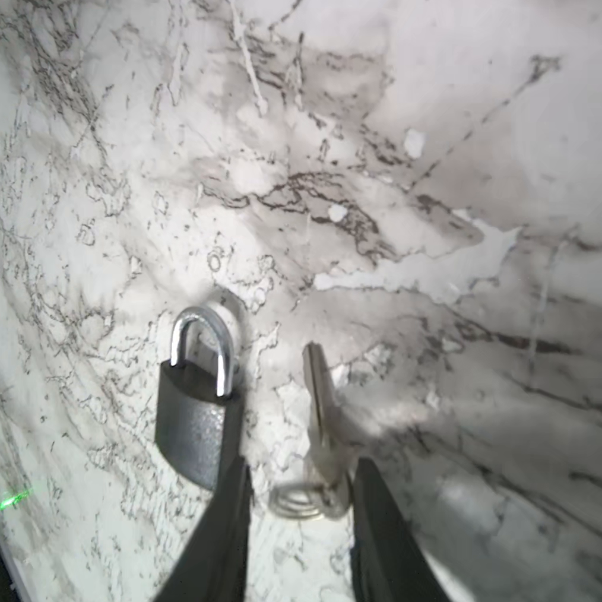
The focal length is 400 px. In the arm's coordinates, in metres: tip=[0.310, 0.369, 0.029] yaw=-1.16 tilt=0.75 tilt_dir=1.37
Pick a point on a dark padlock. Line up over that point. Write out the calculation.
Dark padlock: at (192, 431)
Spot straight below the gripper: (327, 458)
Error right in the picture ≈ -0.044 m
Error up in the picture ≈ -0.003 m
Picture right, in the arm's axes = (cos(yaw), sin(yaw)) = (cos(-1.16), sin(-1.16)) = (0.399, -0.917)
Picture up, in the arm's axes = (-sin(yaw), cos(yaw)) = (0.917, 0.399)
Move = error right * picture right + error up * picture up = -0.044 * (0.399, -0.917) + (-0.003) * (0.917, 0.399) = (-0.020, 0.039) m
Target = tip + move = (0.310, 0.369) + (-0.020, 0.039) = (0.290, 0.408) m
Length of the move = sqrt((-0.020)^2 + 0.039^2) = 0.044 m
Lined up already (within 0.02 m)? 0.044 >= 0.02, so no
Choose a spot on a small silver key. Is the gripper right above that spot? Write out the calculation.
Small silver key: at (320, 394)
Spot straight below the gripper: (327, 458)
Error right in the picture ≈ -0.003 m
Error up in the picture ≈ 0.015 m
Picture right, in the arm's axes = (cos(yaw), sin(yaw)) = (cos(-1.16), sin(-1.16)) = (0.399, -0.917)
Picture up, in the arm's axes = (-sin(yaw), cos(yaw)) = (0.917, 0.399)
Move = error right * picture right + error up * picture up = -0.003 * (0.399, -0.917) + 0.015 * (0.917, 0.399) = (0.013, 0.009) m
Target = tip + move = (0.310, 0.369) + (0.013, 0.009) = (0.323, 0.378) m
Length of the move = sqrt(0.013^2 + 0.009^2) = 0.016 m
Lined up (within 0.02 m)? 0.016 < 0.02, so yes
